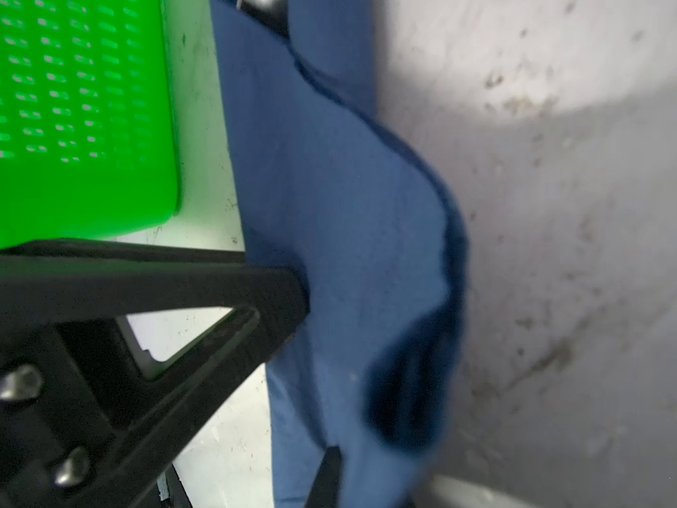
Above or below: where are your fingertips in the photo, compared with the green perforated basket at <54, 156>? below
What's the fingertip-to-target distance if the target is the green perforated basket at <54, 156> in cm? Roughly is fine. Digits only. 20
